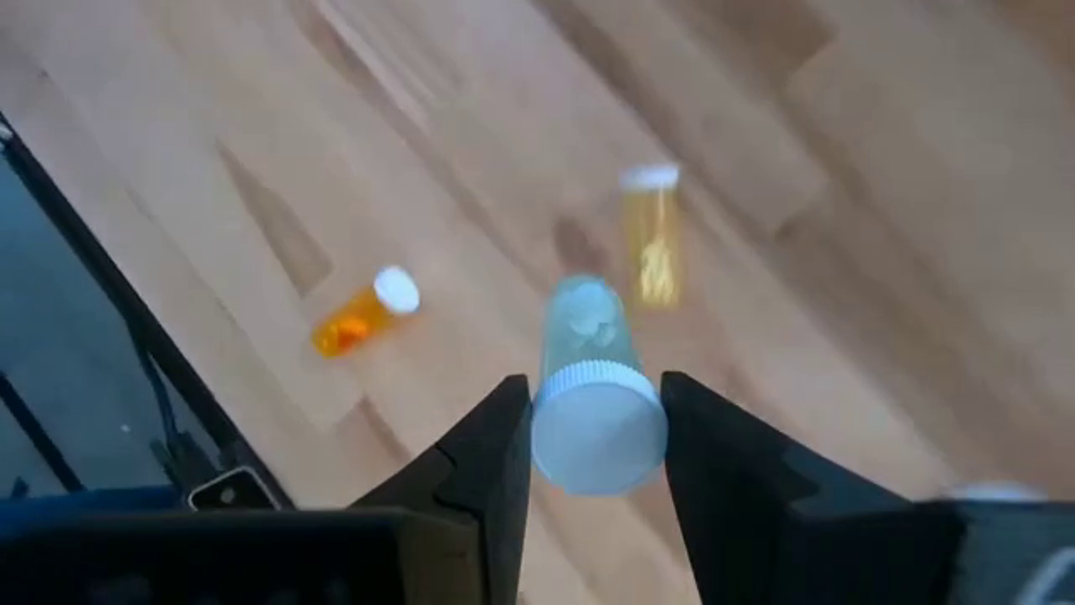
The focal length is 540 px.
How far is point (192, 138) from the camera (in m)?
0.341
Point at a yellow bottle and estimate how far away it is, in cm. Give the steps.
Pixel: (647, 184)
Edge pixels: (628, 237), (680, 235)
Size in the image = √((680 - 628)² + (237 - 235)²) = 52 px
Real size ≈ 2.5 cm
Distance from the camera = focal length × real size / size in the image = 540 × 2.5 / 52 = 26.0 cm
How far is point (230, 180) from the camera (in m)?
0.336
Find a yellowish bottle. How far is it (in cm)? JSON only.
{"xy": [390, 299], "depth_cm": 28.8}
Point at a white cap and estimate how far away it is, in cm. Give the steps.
Pixel: (598, 431)
Edge pixels: (599, 362), (599, 494)
Size in the image = 494 - 362 = 132 px
Real size ≈ 2.5 cm
Distance from the camera = focal length × real size / size in the image = 540 × 2.5 / 132 = 10.2 cm
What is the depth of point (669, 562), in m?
0.287
